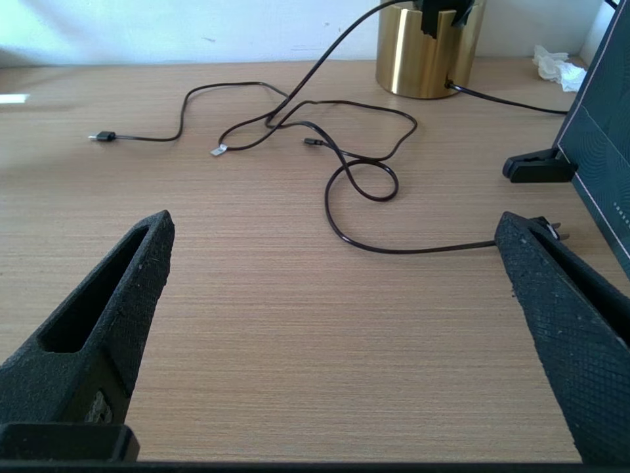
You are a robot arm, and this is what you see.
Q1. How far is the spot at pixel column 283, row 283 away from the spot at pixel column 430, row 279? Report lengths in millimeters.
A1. 118 mm.

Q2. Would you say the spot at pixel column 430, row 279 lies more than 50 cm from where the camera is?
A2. No.

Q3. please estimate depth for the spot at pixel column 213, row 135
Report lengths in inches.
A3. 18.9 in.

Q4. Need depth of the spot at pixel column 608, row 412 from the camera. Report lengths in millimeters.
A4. 78 mm.

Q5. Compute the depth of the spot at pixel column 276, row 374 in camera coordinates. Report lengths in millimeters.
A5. 285 mm.

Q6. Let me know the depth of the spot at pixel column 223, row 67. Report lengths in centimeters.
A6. 59.4 cm.

